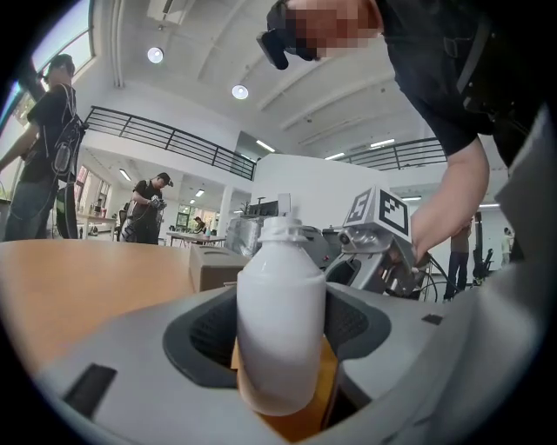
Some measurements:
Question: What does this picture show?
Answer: It shows a wide-angle, close-up view of a bottle held between gripper jaws in a large, busy indoor workspace with people around.

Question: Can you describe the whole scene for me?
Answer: A gripper holds a bottle up close to the camera, beside a table edge and another hand-held device with black-and-white square markers on it. A person in dark clothing leans in from the right, and several other people stand or sit farther back. The room is a bright, high-ceilinged indoor space with an upper level behind dark railings.

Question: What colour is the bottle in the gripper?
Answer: The bottle is white.

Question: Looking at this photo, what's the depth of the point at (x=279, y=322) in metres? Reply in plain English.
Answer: Looking through the camera, the point at (x=279, y=322) is about 0.12 meters away.

